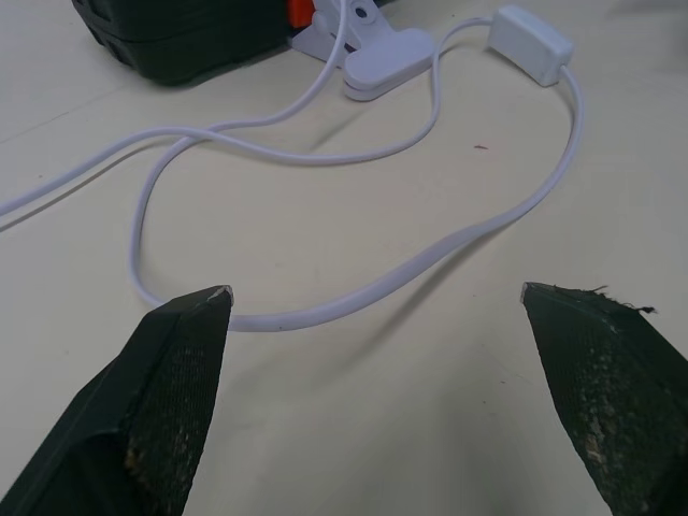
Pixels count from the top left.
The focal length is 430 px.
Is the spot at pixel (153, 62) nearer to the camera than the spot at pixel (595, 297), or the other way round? the spot at pixel (595, 297)
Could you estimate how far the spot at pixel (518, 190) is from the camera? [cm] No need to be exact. 20 centimetres
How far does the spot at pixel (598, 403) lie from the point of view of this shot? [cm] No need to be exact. 7 centimetres
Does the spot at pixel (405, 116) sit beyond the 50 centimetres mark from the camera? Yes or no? no
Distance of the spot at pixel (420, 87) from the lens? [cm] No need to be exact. 27 centimetres
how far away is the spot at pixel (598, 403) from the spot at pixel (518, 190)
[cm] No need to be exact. 15 centimetres
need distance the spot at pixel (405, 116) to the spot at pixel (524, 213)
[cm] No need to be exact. 10 centimetres
